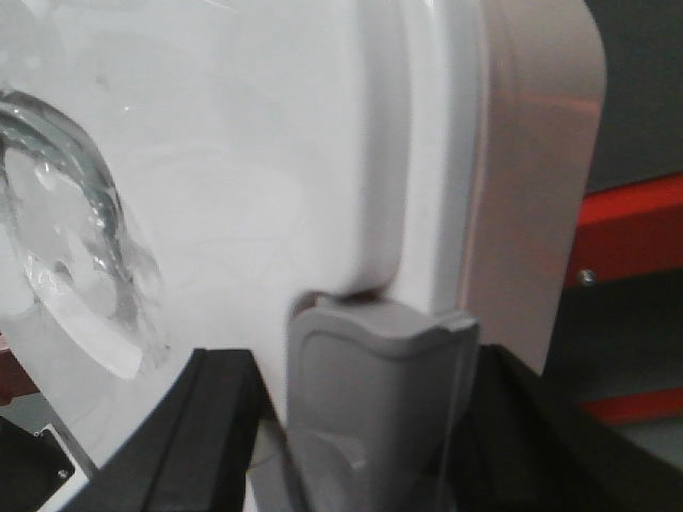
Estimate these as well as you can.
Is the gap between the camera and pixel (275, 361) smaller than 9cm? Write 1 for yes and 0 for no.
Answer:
0
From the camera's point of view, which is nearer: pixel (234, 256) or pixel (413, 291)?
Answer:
Pixel (413, 291) is the nearer one.
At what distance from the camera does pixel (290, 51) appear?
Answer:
Somewhere near 7.8cm.
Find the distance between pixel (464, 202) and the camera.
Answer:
8.7cm, roughly.
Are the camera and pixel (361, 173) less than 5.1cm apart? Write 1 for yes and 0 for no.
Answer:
0
